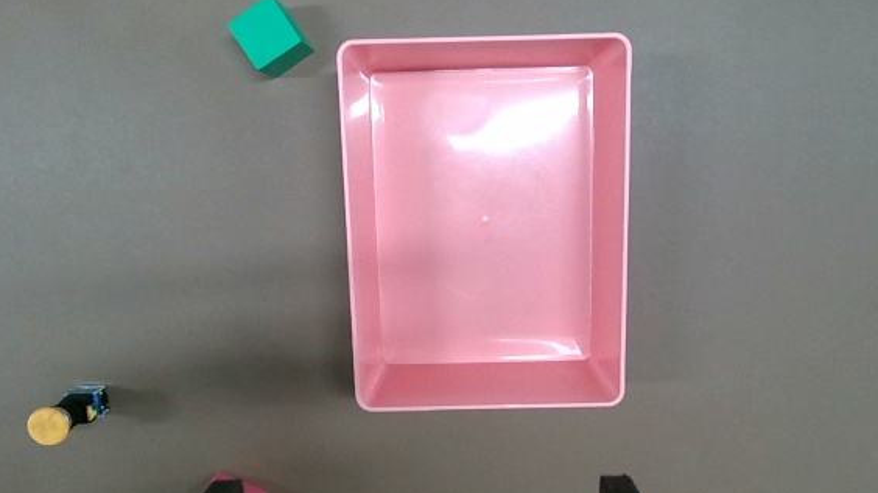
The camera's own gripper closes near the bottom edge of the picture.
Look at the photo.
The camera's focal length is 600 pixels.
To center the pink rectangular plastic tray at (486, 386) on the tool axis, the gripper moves 3.7 cm right and 10.4 cm down.
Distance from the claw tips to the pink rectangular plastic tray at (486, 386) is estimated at 42.4 cm.
